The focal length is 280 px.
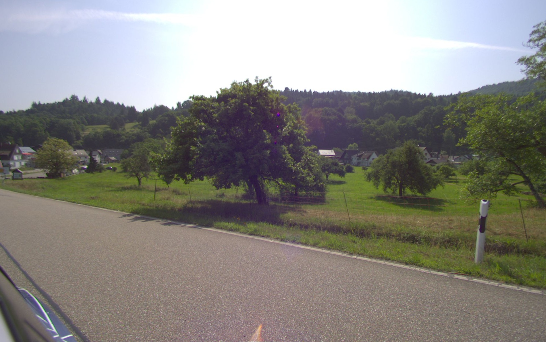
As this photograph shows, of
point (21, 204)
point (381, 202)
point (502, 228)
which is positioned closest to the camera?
point (502, 228)

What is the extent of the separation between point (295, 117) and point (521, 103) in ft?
40.2

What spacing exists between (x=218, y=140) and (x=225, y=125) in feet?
8.02

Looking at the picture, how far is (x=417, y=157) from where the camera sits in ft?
150

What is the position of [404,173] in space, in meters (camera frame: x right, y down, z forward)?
(22.25, 0.59, 46.62)

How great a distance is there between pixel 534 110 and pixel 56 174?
95133mm

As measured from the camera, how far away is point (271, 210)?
33.2ft

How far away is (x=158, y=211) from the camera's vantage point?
37.6 feet

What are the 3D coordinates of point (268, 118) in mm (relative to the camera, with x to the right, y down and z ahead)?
(-13, -2095, 11893)

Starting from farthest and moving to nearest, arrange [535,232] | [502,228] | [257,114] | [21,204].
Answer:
[21,204] → [257,114] → [502,228] → [535,232]

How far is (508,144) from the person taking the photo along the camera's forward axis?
49.7 feet

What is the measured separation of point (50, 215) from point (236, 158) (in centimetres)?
717

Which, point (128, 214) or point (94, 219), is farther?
point (128, 214)

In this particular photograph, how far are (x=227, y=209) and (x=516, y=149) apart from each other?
17586mm

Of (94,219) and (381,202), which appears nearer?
(94,219)

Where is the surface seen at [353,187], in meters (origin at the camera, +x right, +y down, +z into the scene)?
(19.58, 3.81, 65.72)

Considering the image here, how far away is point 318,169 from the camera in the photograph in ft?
47.8

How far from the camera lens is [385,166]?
48347 millimetres

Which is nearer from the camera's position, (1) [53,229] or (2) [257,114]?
(1) [53,229]

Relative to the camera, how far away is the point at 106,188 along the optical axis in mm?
63292

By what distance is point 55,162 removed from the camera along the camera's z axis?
74137 millimetres

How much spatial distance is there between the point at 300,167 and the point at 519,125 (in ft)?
49.0

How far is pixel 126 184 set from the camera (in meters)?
69.9
